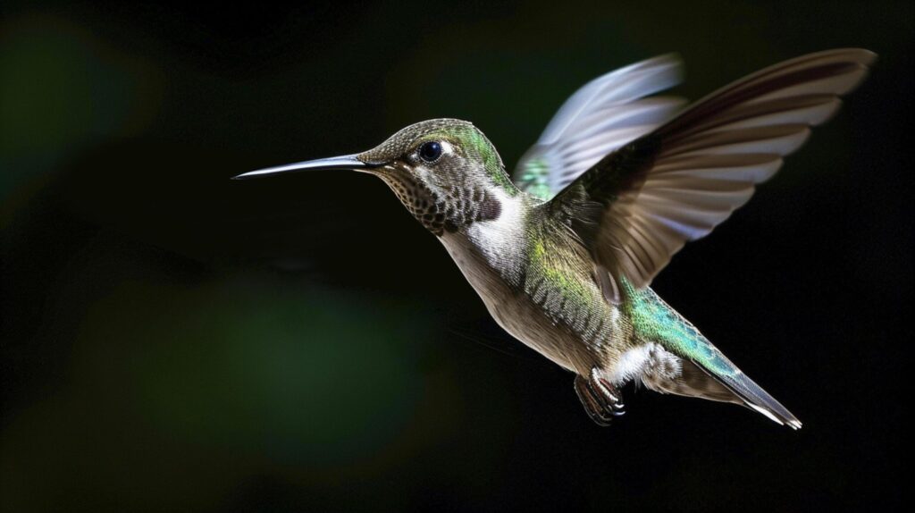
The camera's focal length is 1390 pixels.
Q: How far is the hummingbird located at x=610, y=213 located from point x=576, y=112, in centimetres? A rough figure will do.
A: 6 cm
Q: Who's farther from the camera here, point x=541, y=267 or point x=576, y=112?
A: point x=576, y=112
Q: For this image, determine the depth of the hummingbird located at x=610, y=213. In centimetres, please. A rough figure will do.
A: 19 cm
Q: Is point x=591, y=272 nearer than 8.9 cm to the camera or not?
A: no
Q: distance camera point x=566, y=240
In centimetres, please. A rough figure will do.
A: 20 cm
